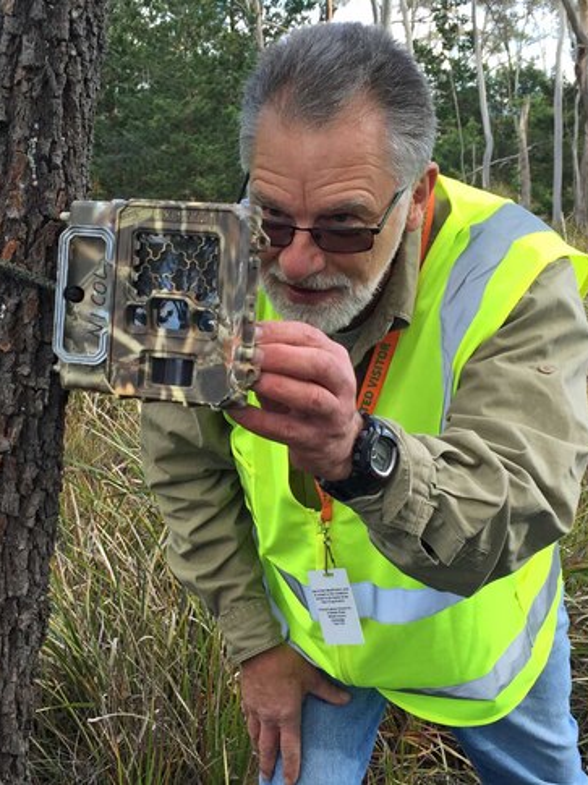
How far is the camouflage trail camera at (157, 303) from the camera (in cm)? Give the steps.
Edge pixels: (54, 300), (257, 300)
Actual span ≈ 24.2 cm
Span in pixels = 257 - 54 = 203 px
Focal length ≈ 910 px
Depth = focal length × actual span / span in pixels = 910 × 24.2 / 203 = 108.5 cm
